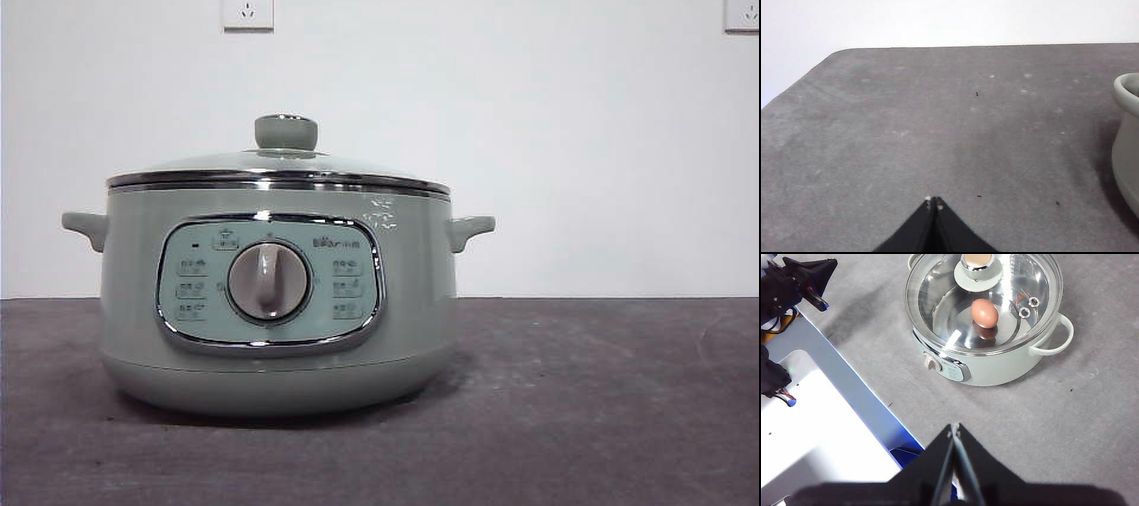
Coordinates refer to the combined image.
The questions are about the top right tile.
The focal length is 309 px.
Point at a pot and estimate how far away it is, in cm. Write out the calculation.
Position in the image: (1131, 145)
Edges: (1129, 73), (1129, 206)
Size in pixels = 206 - 73 = 133 px
Real size ≈ 10.9 cm
Depth = focal length × real size / size in pixels = 309 × 10.9 / 133 = 25.3 cm
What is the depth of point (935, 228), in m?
0.111
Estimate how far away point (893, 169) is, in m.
0.348
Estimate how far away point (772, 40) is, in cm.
76.0
